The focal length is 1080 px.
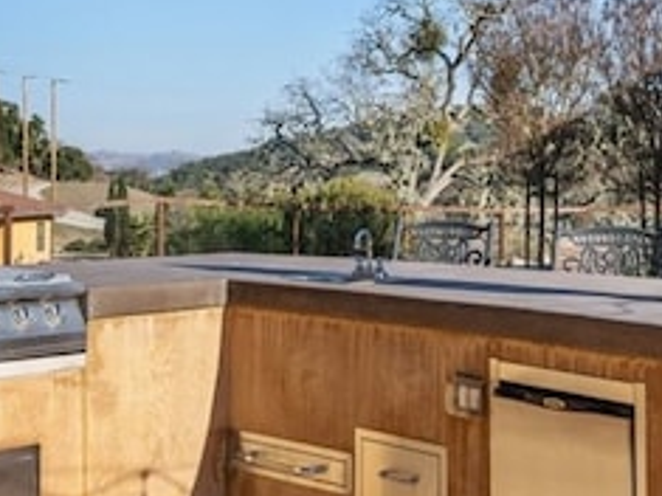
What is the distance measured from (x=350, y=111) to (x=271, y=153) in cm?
165

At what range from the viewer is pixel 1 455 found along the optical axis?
329cm

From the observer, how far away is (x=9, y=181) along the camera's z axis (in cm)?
2636

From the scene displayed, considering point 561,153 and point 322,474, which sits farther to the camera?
point 561,153

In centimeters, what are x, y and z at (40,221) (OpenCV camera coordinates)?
(-319, -30, 1182)

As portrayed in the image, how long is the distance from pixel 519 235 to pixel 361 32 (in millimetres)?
6300

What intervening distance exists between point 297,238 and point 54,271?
8.62 m

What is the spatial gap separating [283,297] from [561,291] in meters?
0.93

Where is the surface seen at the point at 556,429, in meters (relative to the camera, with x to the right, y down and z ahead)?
(0.59, 0.48, 2.88)

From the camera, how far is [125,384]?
142 inches

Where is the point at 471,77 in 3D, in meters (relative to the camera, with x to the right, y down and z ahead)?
(2.45, -2.98, 18.60)

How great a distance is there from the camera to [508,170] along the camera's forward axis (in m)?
17.0

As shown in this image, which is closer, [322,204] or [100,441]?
[100,441]

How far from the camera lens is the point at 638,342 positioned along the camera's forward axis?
2.61 metres

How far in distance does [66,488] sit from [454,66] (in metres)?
16.2

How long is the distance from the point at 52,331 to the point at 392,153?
15853 millimetres

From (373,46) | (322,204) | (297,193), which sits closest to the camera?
(322,204)

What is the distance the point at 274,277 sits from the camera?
403 centimetres

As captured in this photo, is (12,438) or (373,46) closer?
(12,438)

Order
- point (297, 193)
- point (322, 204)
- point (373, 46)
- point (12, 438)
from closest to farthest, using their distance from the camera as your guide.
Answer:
point (12, 438) → point (322, 204) → point (297, 193) → point (373, 46)

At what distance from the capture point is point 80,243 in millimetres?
17585

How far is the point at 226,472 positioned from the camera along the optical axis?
395cm

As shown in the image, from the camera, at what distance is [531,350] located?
2971mm
